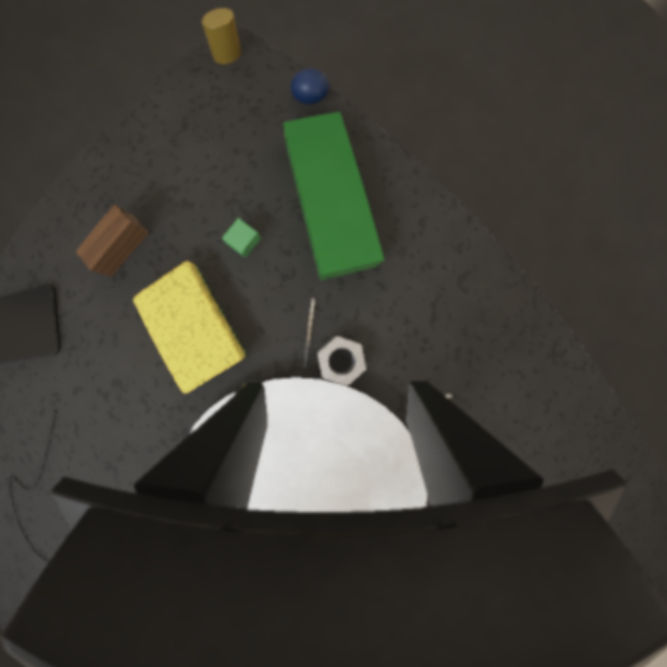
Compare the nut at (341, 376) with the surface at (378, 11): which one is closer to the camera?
The nut at (341, 376)

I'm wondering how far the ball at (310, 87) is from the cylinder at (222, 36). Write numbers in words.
Five inches

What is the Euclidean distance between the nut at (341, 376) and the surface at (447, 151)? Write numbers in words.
Forty-nine inches

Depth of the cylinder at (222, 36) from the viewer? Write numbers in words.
Eleven inches

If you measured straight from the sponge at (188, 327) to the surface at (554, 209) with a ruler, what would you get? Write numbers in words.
Sixty inches

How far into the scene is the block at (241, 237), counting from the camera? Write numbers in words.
Twelve inches

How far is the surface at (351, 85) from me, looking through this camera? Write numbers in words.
Forty-seven inches

